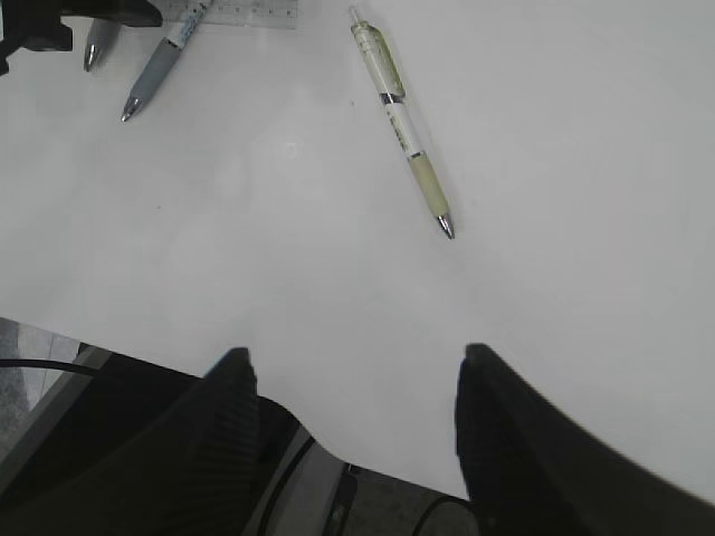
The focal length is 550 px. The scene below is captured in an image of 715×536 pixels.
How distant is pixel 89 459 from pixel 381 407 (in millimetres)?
390

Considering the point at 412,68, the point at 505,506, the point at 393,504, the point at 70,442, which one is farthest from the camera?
the point at 393,504

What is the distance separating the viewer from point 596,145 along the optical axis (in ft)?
1.067

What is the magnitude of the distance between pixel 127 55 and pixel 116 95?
0.084ft

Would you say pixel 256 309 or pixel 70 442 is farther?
pixel 70 442

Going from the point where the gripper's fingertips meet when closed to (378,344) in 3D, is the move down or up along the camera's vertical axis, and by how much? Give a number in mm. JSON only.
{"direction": "down", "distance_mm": 36}

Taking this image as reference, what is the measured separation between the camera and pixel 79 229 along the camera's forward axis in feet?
1.154

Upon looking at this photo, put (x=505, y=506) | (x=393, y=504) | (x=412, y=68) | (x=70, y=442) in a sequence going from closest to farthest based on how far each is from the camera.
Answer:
(x=505, y=506) < (x=412, y=68) < (x=70, y=442) < (x=393, y=504)

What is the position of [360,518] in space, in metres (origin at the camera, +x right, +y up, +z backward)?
(0.002, -0.600, -1.218)

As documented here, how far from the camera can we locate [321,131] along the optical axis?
33.6 cm

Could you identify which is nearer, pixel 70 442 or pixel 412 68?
pixel 412 68

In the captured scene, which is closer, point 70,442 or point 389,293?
point 389,293

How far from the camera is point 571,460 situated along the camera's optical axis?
0.075 metres

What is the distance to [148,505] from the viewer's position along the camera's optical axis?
6.5cm

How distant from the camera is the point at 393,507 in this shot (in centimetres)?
121.3

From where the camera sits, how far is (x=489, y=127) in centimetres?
32.9

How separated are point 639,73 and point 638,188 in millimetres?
66

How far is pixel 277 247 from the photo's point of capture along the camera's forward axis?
343mm

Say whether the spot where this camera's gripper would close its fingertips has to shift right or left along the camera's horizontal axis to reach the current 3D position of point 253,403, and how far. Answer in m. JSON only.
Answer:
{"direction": "left", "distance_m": 0.021}

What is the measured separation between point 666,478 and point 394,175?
0.810 feet

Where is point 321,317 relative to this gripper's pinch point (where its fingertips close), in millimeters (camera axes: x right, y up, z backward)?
(-23, -19, -223)

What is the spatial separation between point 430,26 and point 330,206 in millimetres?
123

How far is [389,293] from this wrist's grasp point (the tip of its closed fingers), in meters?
0.220

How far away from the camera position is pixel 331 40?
1.089ft

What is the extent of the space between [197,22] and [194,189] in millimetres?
99

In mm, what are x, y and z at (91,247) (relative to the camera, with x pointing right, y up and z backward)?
(-171, 0, -352)

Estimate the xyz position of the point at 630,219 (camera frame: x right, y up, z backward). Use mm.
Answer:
(160, 16, -327)
